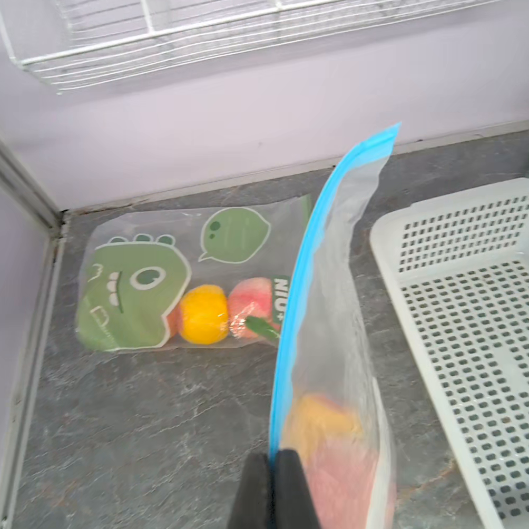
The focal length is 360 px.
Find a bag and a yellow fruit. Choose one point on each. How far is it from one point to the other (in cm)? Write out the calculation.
Bag: pixel (182, 272), depth ≈ 46.7 cm
Yellow fruit: pixel (203, 303), depth ≈ 43.9 cm
Difference in the image plane ≈ 4.8 cm
Depth difference = 46.7 − 43.9 = 2.8 cm
Total distance = √(difference in the image plane² + depth difference²) = √(4.8² + 2.8²) = 5.6 cm
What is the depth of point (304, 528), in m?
0.069
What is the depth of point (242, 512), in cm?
7.3
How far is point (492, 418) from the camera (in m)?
0.397
